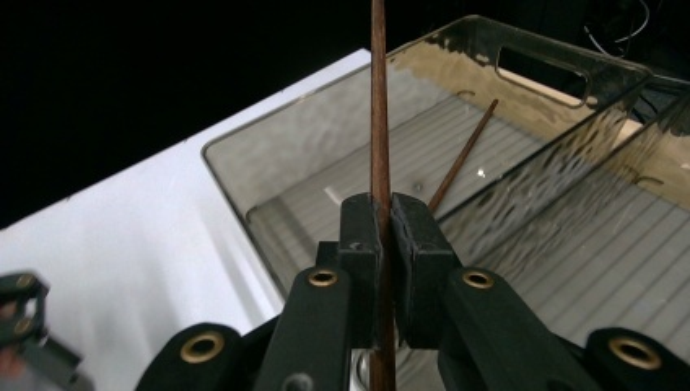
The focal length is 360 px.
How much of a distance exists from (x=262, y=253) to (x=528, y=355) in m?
0.146

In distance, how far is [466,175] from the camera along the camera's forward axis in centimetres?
28.7

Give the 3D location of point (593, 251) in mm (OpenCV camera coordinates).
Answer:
(160, 36, 227)

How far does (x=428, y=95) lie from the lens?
13.54 inches

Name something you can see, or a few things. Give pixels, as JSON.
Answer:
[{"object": "chopstick", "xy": [378, 98]}]

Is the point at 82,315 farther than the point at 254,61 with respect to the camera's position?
No

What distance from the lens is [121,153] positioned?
1.669 feet

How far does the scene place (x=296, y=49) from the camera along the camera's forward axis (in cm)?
60.2

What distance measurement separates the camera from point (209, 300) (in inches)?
10.00

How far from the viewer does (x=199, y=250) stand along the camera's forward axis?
28.6cm

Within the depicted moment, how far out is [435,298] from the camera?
0.073m

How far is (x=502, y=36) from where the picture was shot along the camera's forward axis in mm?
298

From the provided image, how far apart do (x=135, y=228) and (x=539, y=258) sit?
323 millimetres

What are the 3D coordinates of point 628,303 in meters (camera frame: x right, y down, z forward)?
(0.164, 0.063, 0.203)

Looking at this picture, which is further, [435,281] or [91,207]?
[91,207]

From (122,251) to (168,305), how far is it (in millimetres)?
80

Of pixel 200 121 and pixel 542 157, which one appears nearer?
pixel 542 157

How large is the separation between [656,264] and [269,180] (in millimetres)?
272
